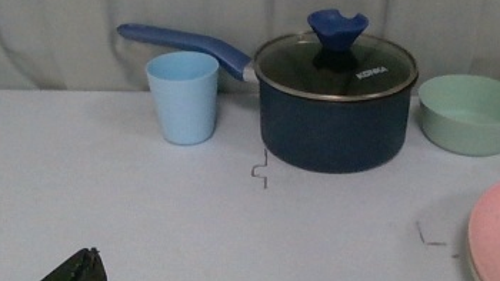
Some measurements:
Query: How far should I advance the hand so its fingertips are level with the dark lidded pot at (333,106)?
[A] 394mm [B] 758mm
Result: [A] 394mm
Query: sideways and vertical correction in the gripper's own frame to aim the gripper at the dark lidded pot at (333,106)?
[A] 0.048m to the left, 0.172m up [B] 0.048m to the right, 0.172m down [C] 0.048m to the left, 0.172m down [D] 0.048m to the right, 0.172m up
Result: [B] 0.048m to the right, 0.172m down
